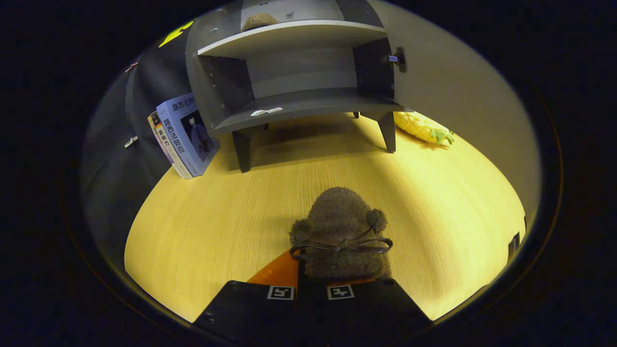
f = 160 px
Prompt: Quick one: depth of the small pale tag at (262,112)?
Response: 240mm

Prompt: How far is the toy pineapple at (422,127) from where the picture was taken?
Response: 306mm

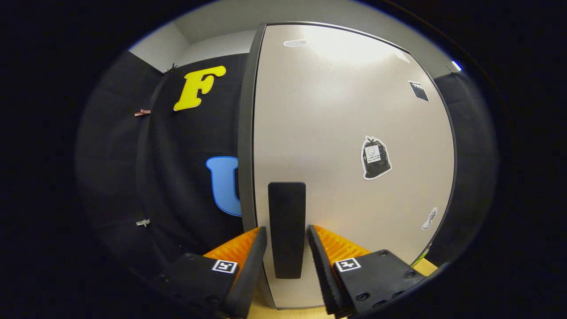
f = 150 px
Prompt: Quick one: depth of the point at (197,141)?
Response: 623mm

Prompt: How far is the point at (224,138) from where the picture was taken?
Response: 638mm

